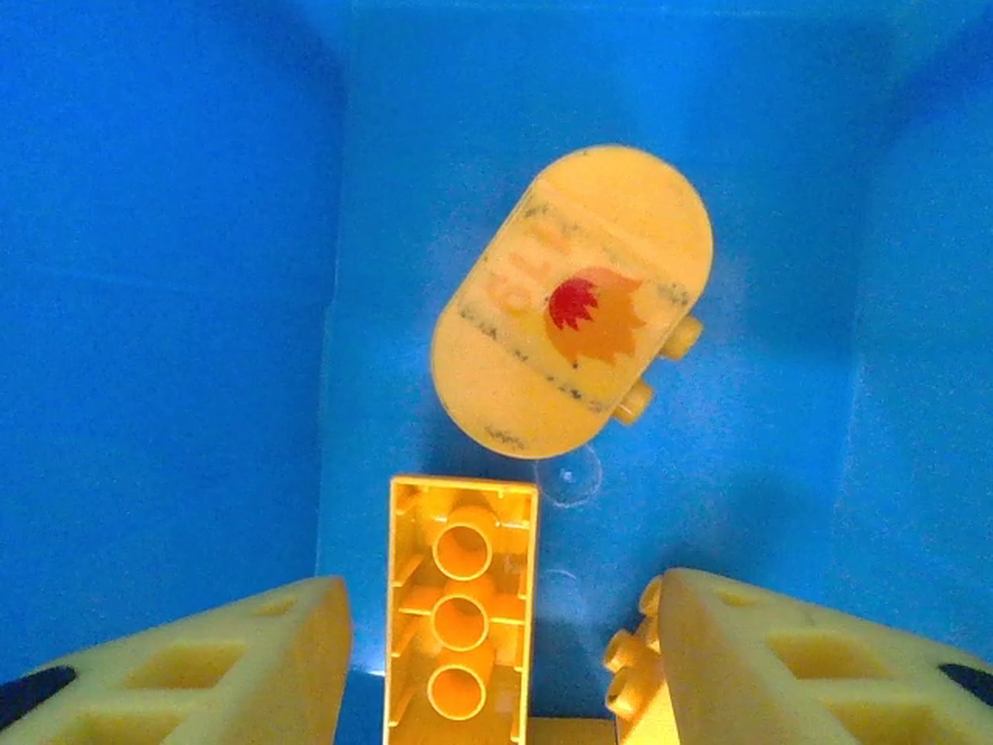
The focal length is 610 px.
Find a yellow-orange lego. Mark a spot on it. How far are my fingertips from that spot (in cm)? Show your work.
Where the fingertips would meet: at (505, 602), depth ~ 9.3 cm
Yellow-orange lego: at (463, 534), depth ~ 13.5 cm
Forward = object depth - fingertip depth = 13.5 - 9.3 = 4.2 cm
Right of the fingertips ~ -0.9 cm
Down from the fingertips ~ 0.0 cm
Total distance = sqrt(forward**2 + right**2 + down**2) = sqrt(4.2**2 + (-0.9)**2 + 0.0**2) = 4.3 cm
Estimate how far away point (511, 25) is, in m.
0.14
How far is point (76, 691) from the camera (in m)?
0.06
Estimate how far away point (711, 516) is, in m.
0.14
